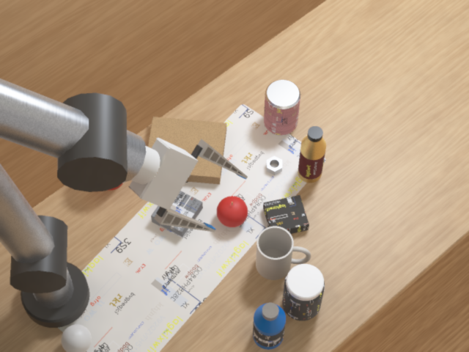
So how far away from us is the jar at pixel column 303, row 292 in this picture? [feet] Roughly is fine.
6
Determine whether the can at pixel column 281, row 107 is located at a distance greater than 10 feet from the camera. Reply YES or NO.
NO
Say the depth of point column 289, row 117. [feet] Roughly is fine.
6
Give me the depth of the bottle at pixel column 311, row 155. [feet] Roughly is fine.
6
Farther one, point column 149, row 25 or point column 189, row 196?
point column 149, row 25
